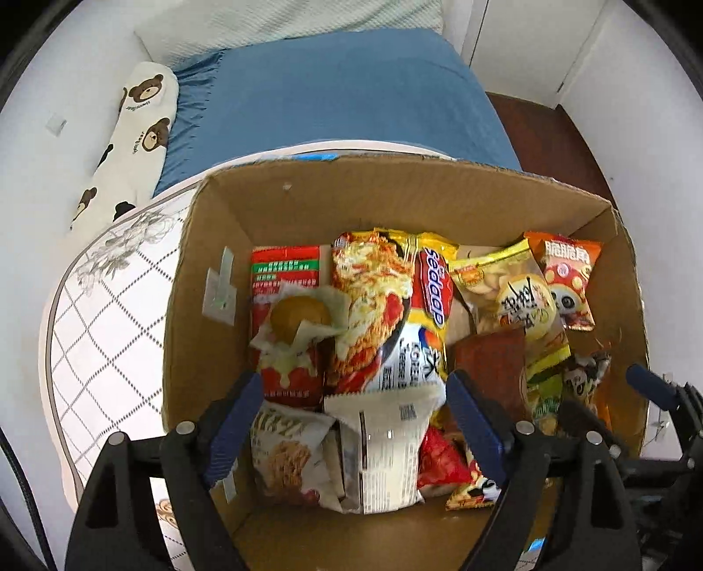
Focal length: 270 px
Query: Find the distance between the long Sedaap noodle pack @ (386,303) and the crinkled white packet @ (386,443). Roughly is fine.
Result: 92 millimetres
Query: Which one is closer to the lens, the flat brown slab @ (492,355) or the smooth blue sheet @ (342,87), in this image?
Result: The flat brown slab
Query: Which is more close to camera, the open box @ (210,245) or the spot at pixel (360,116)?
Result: The open box @ (210,245)
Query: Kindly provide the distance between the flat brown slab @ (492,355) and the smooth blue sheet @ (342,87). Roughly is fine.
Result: 906 millimetres
